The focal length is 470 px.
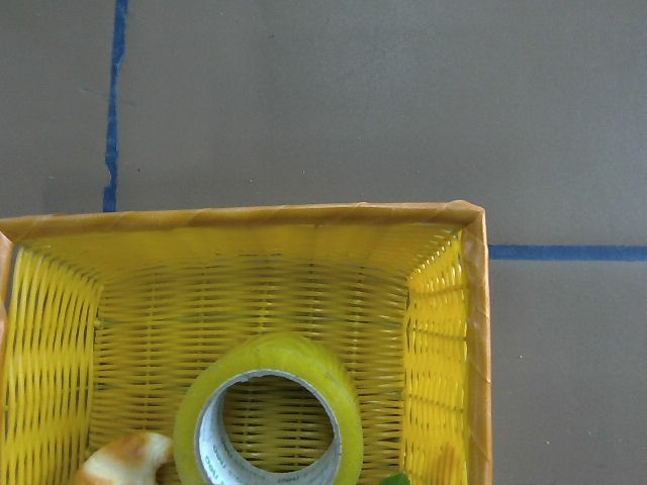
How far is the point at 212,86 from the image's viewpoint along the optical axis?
0.344m

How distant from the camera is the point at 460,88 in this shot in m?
0.330

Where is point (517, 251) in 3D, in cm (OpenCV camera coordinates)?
(13.1, 0.7, 31.9)

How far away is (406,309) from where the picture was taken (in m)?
0.310

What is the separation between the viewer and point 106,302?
0.323 m

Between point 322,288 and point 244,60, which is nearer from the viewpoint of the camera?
point 322,288

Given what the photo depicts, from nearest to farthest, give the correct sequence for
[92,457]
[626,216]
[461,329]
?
[461,329], [92,457], [626,216]

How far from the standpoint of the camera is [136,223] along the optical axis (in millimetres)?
267

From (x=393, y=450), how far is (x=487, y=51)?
11.11 inches

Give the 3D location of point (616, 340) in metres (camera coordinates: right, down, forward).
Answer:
(0.194, 0.066, 0.310)

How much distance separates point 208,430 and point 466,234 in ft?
0.628

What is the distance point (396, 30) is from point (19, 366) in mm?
330

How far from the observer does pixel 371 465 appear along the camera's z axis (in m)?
0.307

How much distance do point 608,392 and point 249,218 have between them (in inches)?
10.24

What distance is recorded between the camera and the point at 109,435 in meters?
0.315

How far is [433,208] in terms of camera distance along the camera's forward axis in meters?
0.258

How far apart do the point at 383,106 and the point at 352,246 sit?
4.33 inches

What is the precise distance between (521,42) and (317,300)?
0.231m

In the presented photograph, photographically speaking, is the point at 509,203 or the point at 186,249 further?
the point at 509,203

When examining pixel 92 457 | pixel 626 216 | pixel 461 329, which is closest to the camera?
pixel 461 329

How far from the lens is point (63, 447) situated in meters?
0.299

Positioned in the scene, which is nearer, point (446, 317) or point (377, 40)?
point (446, 317)

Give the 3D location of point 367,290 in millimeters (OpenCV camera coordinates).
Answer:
(29, 33, 315)
